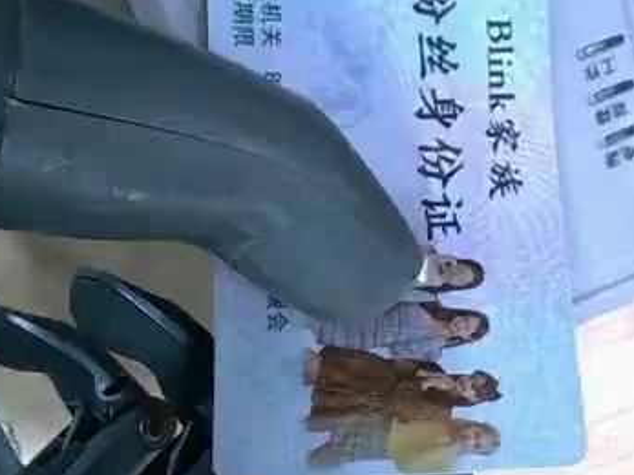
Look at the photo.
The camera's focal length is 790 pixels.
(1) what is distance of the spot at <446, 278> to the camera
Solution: 12.2 centimeters.
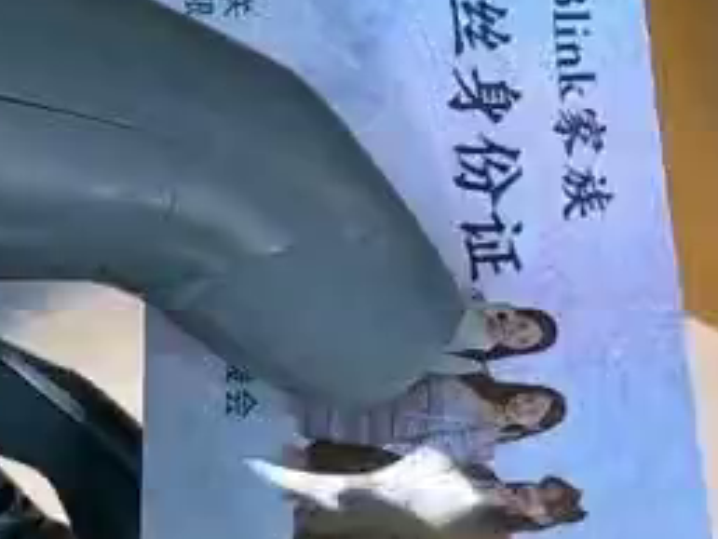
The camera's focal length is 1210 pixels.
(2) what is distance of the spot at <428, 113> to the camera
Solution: 12.7 centimeters.
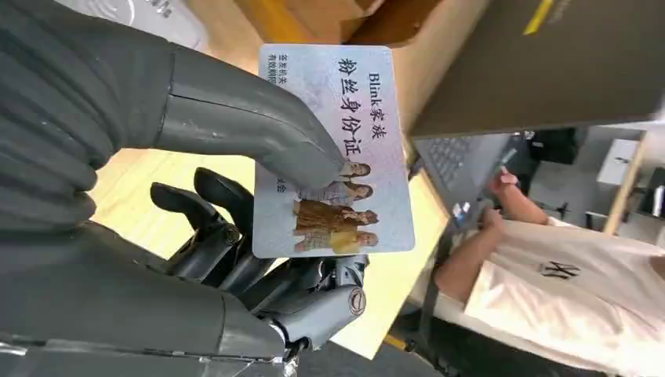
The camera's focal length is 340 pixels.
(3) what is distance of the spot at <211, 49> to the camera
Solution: 24.7 centimeters.
